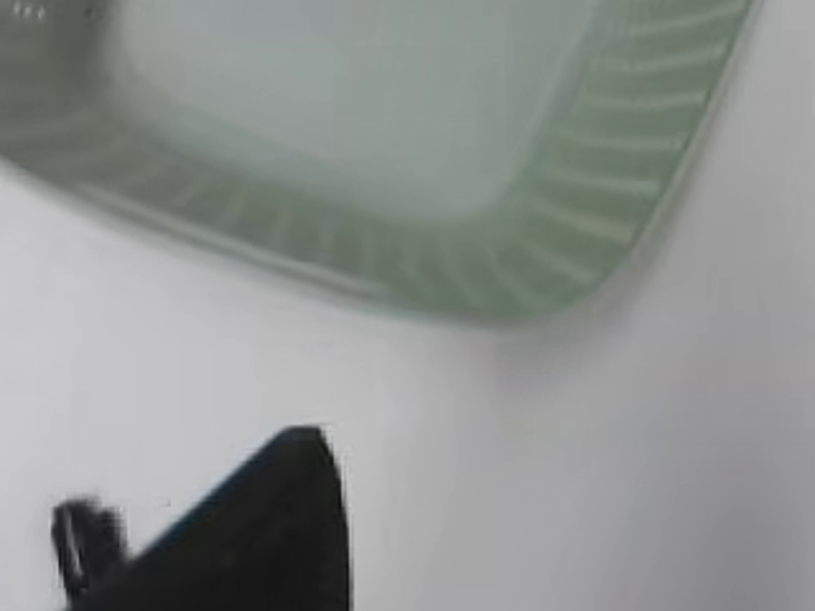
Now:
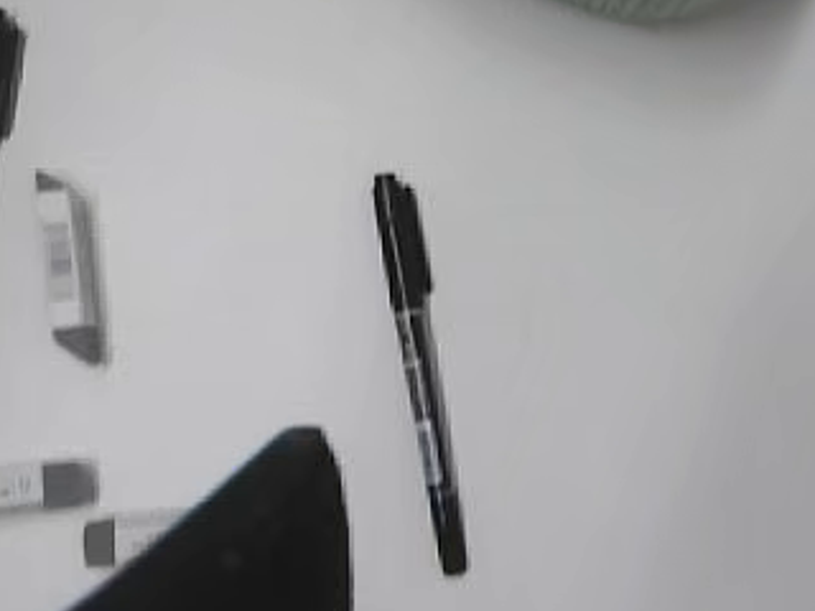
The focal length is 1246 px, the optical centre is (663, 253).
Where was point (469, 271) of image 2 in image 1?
out of view
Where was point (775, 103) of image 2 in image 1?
[620, 365]
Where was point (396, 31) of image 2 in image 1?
[70, 311]
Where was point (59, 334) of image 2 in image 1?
out of view
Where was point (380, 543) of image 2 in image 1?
out of view
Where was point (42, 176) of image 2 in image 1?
out of view
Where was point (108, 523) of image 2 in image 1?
out of view
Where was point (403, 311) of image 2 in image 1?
out of view
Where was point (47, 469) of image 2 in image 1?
out of view
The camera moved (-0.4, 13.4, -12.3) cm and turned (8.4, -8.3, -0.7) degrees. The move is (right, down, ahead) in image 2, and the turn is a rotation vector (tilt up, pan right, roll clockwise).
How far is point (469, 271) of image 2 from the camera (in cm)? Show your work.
Same point in image 1: out of view, so can't triangulate
Depth by eye ≈ 43.0 cm
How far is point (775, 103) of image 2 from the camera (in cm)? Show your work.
Same point in image 1: (620, 365)
Lens distortion: small
Without the rotation = (620, 365) rotated by (-8.4, 8.3, 0.7) degrees = (800, 555)
Disparity in y = 555 - 103 = 452 px
Pixels from centre = 555 - 253 = 302 px
Depth = (focal length × move down - pixels from centre × move ahead) / disparity = (1246 × 13.4 - 302 × (-12.3)) / 452 = (16696.4 - (-3714.6)) / 452 = 20411 / 452 = 45.2 cm
